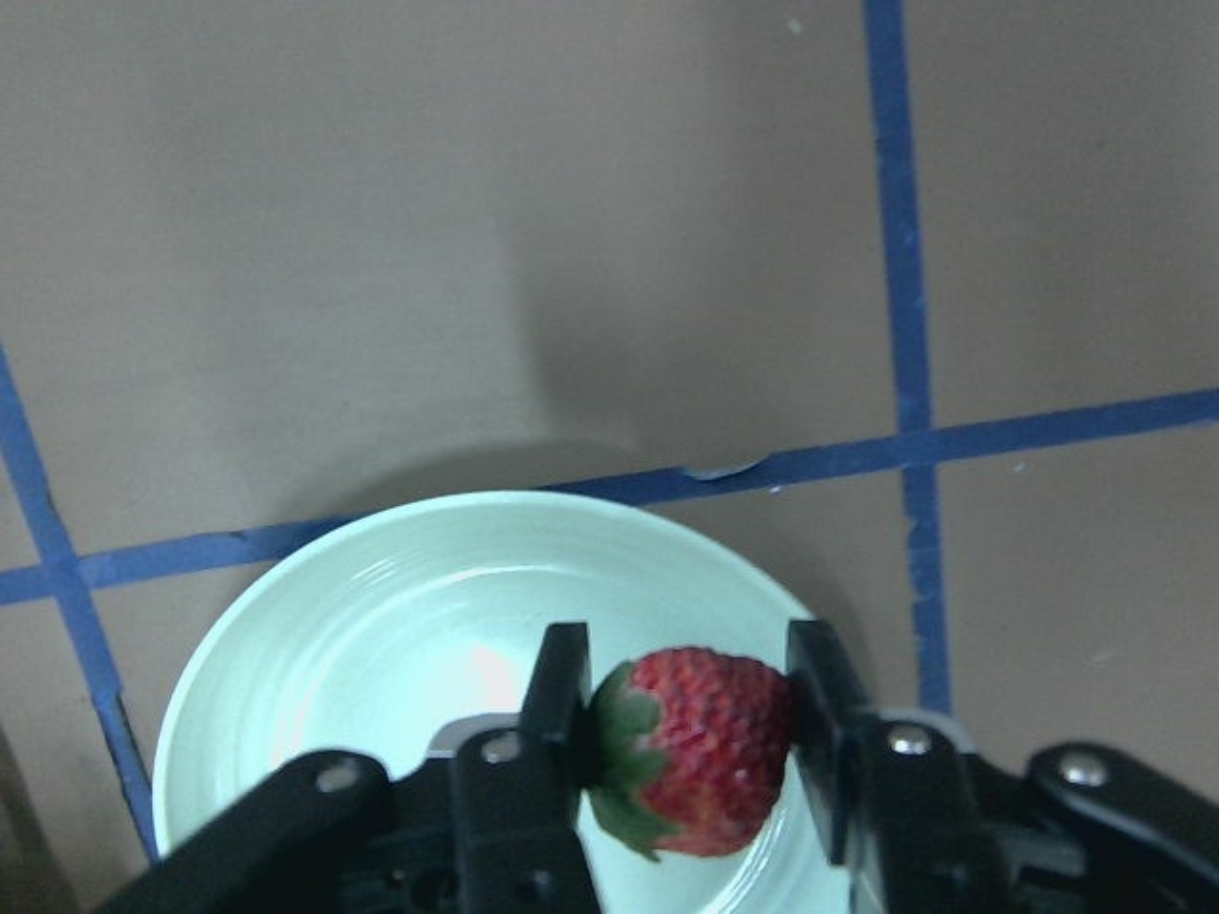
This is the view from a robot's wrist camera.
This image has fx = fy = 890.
To end up at the strawberry located at (692, 722), does the plate located at (395, 629) have to move farther from the camera or closer to it?
(A) closer
(B) farther
Answer:
A
Horizontal direction for moving the strawberry located at (692, 722) to the plate located at (395, 629)? (left/right)
(A) right
(B) left
Answer:
B
Is the strawberry located at (692, 722) less than 60 millimeters wide?
(A) No
(B) Yes
Answer:
B
